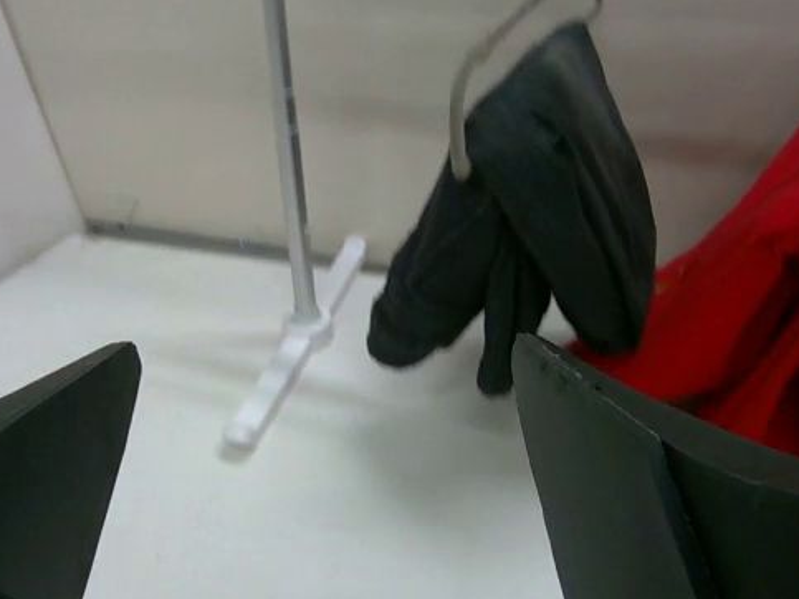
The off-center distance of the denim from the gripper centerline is 14.0 centimeters right.
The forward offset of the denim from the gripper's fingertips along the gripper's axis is 21.9 centimeters.
